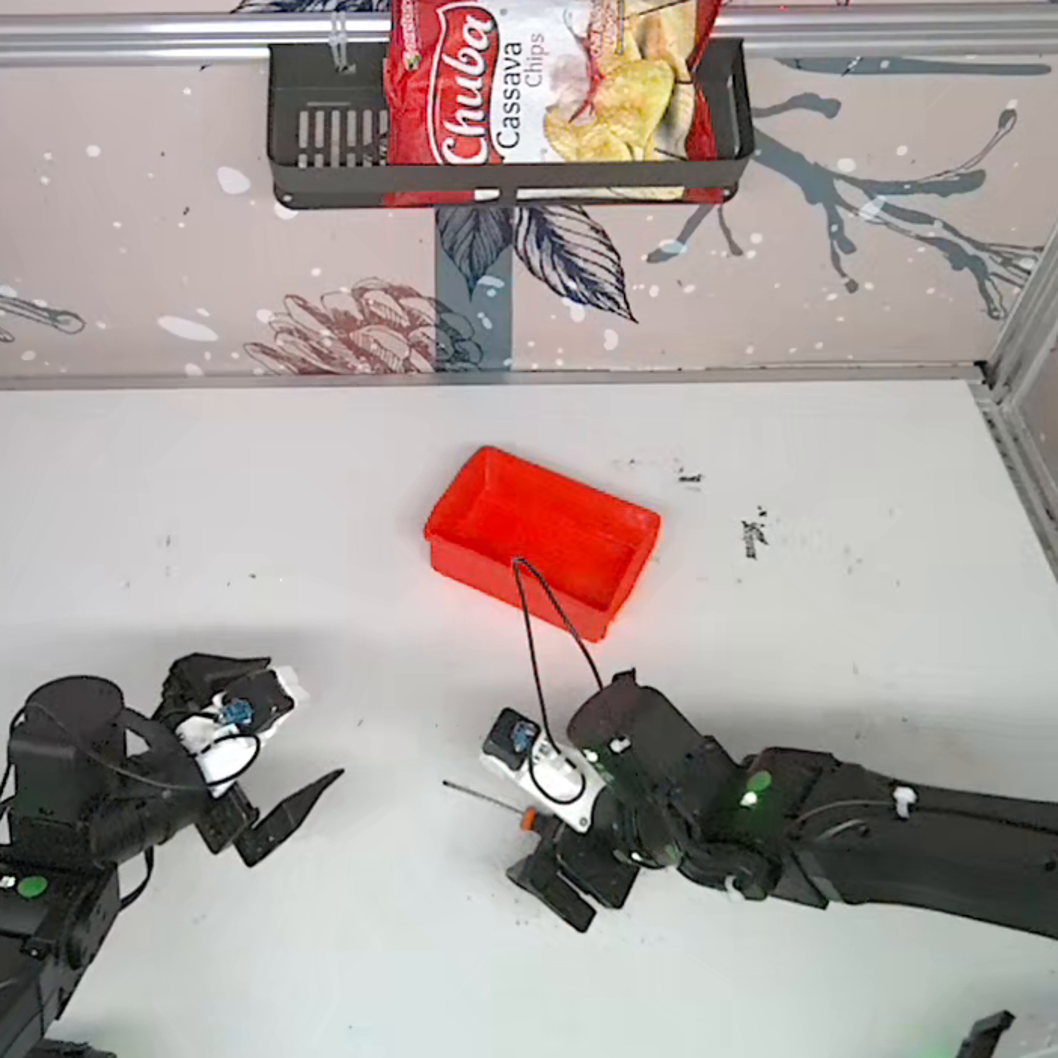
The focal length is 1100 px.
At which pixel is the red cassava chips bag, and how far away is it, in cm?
(481, 70), 89.0 cm
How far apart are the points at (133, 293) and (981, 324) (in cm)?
93.7
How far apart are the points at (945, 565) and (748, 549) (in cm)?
19.0
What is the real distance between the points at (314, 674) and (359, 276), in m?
0.443
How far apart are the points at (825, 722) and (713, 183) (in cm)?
47.7
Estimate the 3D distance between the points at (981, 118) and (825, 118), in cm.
14.9
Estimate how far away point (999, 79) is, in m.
1.014
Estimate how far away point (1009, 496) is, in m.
1.134
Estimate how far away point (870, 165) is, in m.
1.081
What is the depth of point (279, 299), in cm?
120.4
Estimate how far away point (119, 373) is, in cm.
127.5
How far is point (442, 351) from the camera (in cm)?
125.6
